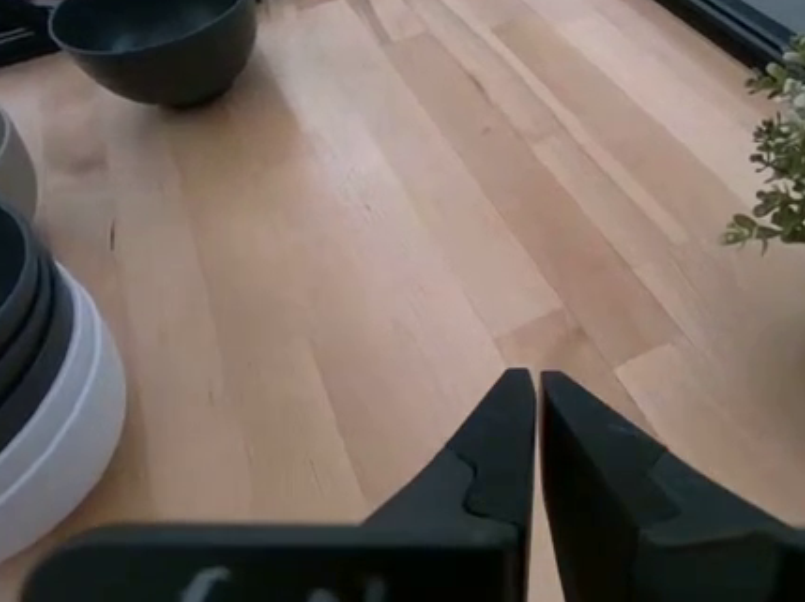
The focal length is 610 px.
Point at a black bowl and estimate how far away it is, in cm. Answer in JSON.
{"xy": [154, 25], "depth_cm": 51.7}
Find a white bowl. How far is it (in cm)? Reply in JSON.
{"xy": [42, 475], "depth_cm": 24.0}
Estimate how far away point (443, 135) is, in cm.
45.0
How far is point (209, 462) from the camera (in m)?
0.310
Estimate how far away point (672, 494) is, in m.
0.063
